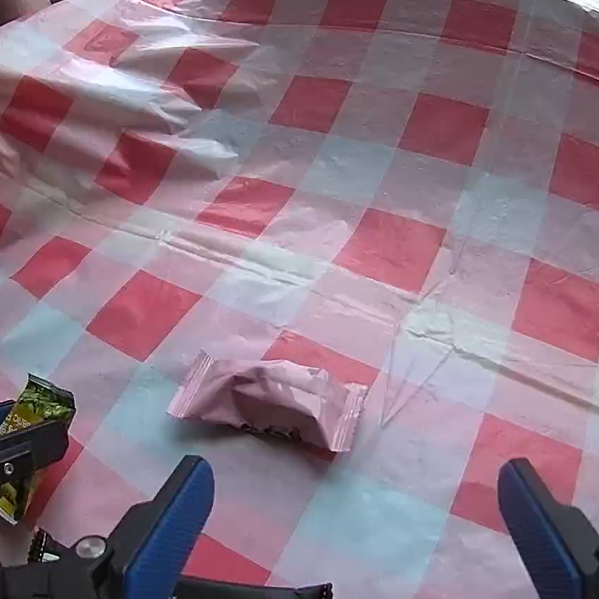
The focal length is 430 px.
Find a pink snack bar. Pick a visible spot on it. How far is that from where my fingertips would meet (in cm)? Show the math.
Where the fingertips would meet: pixel (360, 464), depth ≈ 12.9 cm
Pink snack bar: pixel (293, 401), depth ≈ 17.7 cm
Ahead = object depth − fingertip depth = 17.7 − 12.9 = 4.8 cm
Right of the fingertips ≈ -2.7 cm
Down from the fingertips ≈ -1.4 cm
Distance = √(ahead² + right² + down²) = √(4.8² + (-2.7)² + (-1.4)²) = 5.7 cm
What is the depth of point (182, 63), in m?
0.304
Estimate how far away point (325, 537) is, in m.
0.165
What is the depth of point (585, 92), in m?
0.253
